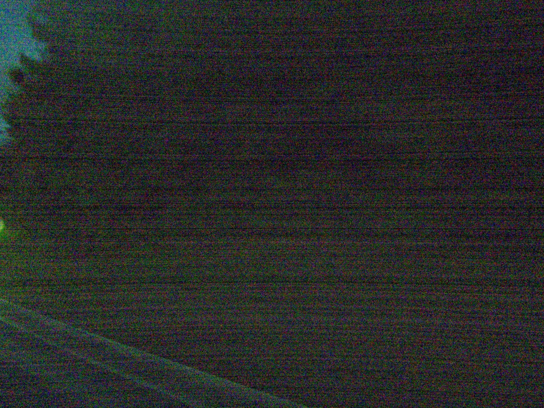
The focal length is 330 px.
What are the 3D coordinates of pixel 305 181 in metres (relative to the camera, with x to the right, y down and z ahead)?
(0.78, -0.50, 7.72)

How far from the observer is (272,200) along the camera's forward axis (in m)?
8.22

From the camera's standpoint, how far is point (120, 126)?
359 inches

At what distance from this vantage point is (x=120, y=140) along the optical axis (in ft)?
32.4

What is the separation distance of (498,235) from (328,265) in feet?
9.91

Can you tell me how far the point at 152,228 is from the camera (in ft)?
38.0

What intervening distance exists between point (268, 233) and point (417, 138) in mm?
4158

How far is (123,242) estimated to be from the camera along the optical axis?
522 inches

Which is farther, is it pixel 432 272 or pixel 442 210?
pixel 442 210

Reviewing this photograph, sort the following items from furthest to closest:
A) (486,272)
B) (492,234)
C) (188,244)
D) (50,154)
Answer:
(50,154) → (188,244) → (492,234) → (486,272)

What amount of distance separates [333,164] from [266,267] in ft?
8.73

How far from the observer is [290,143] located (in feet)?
26.7

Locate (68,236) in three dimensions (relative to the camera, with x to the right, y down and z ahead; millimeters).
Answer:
(-10885, 1672, 17753)

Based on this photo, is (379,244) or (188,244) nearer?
(379,244)

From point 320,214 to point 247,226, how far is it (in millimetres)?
2055

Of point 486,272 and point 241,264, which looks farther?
point 241,264

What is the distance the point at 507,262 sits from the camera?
17.6 ft

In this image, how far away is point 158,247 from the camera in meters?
10.6

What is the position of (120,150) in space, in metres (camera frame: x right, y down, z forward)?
(-5.38, -1.82, 11.89)

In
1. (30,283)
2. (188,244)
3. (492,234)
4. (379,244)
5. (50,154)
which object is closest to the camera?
(492,234)

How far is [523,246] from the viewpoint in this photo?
5.51 metres

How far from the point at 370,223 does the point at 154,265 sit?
604cm

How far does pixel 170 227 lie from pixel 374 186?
6.16 m
